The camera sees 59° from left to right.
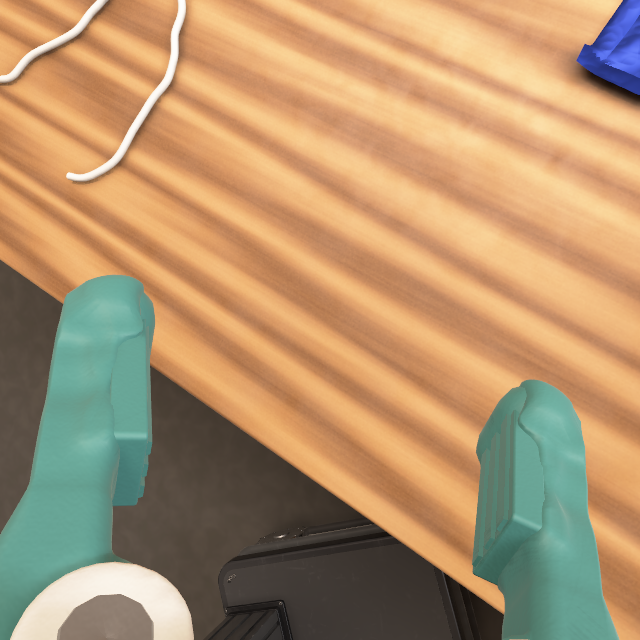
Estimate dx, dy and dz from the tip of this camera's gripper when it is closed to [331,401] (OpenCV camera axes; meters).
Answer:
(0.009, 0.064, 0.402)

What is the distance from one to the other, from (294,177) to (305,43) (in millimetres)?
129

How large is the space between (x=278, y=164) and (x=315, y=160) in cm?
3.8

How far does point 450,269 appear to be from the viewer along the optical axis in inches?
19.42

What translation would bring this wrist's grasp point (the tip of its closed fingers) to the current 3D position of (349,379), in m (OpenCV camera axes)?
(0.025, 0.044, 0.397)

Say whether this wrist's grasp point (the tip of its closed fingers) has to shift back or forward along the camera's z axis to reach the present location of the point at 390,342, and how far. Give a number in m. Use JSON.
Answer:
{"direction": "forward", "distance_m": 0.386}

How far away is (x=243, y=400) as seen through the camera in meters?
0.554

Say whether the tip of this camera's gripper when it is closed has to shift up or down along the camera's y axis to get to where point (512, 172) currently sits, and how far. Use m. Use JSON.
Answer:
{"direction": "up", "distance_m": 0.134}

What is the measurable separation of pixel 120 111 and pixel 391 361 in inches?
15.58

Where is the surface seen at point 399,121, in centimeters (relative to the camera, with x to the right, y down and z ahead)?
(7.1, -17.8, 51.3)

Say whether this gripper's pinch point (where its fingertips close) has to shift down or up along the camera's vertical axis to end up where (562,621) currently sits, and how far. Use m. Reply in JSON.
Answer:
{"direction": "down", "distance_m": 0.030}

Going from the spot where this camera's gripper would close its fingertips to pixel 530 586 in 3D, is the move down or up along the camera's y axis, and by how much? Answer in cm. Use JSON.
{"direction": "down", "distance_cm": 2.9}

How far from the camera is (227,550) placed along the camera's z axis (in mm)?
1383

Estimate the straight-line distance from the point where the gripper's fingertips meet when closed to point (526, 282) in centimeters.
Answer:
39.1

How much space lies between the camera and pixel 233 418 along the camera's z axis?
0.557 meters

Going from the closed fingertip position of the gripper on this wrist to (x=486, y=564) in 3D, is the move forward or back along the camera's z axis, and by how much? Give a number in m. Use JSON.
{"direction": "back", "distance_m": 0.027}

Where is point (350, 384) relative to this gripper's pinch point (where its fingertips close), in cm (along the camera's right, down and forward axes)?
(2.6, 4.8, 39.7)

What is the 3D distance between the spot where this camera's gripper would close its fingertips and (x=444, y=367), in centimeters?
38.6

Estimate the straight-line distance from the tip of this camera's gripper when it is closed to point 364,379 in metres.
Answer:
0.397

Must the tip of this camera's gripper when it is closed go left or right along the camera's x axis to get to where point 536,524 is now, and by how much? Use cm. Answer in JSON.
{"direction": "right", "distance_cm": 3.3}
